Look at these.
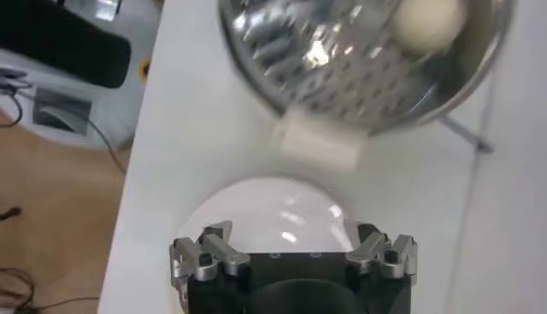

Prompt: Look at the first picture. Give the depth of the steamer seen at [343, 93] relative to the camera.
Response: ~331 millimetres

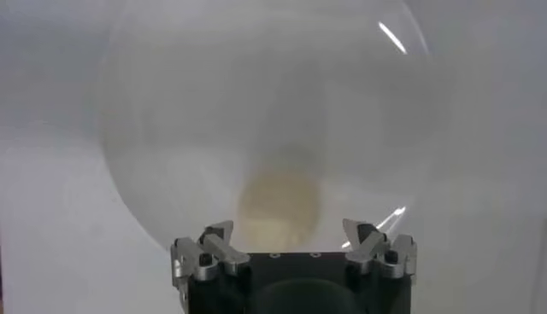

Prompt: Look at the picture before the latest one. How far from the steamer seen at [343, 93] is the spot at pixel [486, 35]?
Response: ~152 millimetres

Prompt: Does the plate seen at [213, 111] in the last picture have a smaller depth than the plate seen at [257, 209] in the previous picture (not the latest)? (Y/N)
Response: Y

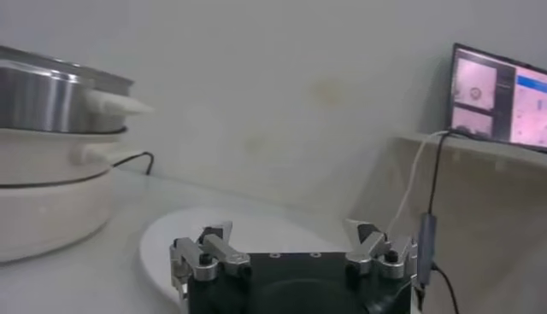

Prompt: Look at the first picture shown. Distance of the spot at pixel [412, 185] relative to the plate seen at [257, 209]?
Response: ~275 millimetres

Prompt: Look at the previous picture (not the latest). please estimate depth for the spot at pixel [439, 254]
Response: ~328 millimetres

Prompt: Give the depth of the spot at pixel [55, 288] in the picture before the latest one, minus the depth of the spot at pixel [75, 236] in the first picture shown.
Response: -857 millimetres

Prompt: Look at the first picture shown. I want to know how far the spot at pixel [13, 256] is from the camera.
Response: ~1095 millimetres

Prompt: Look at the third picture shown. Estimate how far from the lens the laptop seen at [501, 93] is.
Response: ~726 millimetres

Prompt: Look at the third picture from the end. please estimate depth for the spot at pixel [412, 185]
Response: ~497 millimetres

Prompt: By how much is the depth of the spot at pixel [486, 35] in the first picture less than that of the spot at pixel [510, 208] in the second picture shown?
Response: 49 millimetres

